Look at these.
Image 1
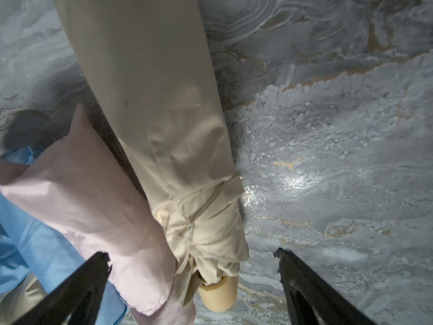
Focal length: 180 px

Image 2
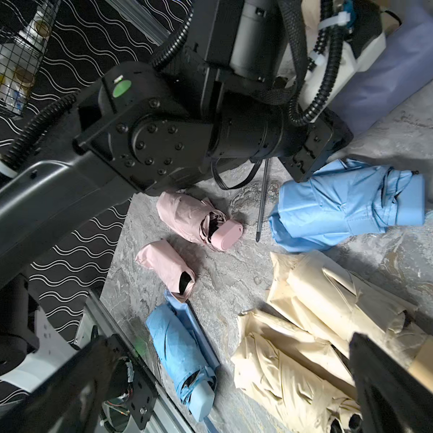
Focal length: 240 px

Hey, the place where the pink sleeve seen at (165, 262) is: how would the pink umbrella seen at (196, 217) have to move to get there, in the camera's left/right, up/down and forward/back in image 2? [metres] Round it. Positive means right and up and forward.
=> (-0.06, -0.08, 0.03)
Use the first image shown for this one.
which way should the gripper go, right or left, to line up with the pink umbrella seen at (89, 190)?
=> left
